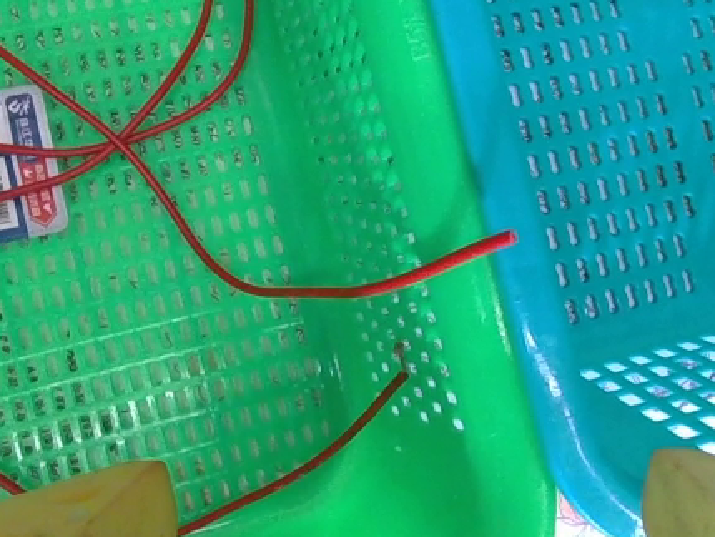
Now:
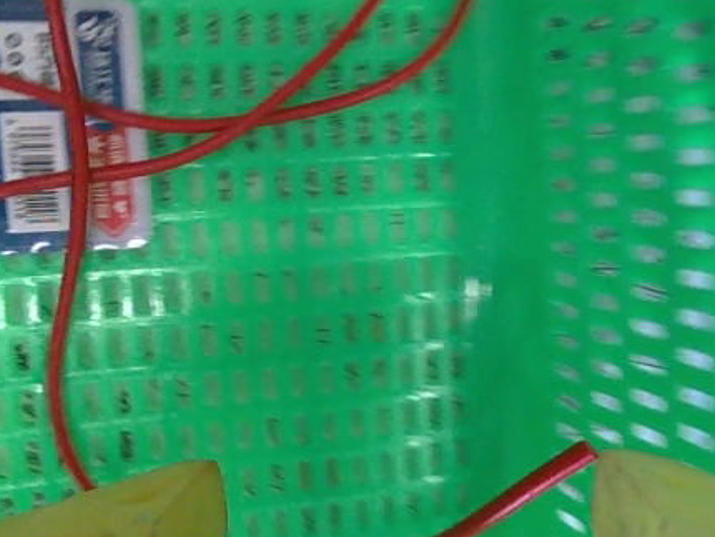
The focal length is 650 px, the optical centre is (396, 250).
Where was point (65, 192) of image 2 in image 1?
[11, 202]
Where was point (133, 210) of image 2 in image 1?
[55, 207]
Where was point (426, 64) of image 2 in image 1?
[228, 87]
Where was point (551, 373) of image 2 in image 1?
[340, 262]
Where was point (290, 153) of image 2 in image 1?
[150, 157]
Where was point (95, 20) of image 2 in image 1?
[17, 101]
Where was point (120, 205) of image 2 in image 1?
[47, 206]
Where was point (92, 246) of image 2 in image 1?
[32, 235]
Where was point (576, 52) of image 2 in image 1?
[303, 58]
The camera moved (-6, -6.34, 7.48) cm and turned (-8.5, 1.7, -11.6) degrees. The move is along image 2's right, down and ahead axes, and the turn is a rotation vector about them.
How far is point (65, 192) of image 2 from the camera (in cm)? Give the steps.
Match in image 1: (11, 202)
Lens distortion: small
Corrected for the turn = (11, 202) rotated by (8.5, -1.7, 11.6) degrees = (0, 19)
Shift in y = 19 - 192 = -173 px
Pixels from centre = 19 - 250 = -231 px
Depth = (focal length * move down - pixels from centre * move ahead) / shift = (650 * (-6.34) - (-231) * 7.48) / (-173) = (-4121 - (-1727.88)) / (-173) = -2393.12 / (-173) = 13.8 cm
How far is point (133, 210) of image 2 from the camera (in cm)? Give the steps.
Match in image 1: (55, 207)
Lens distortion: small
Corrected for the turn = (55, 207) rotated by (8.5, -1.7, 11.6) degrees = (46, 34)
Shift in y = 34 - 210 = -176 px
Pixels from centre = 34 - 250 = -216 px
Depth = (focal length * move down - pixels from centre * move ahead) / shift = (650 * (-6.34) - (-216) * 7.48) / (-176) = (-4121 - (-1615.68)) / (-176) = -2505.32 / (-176) = 14.2 cm
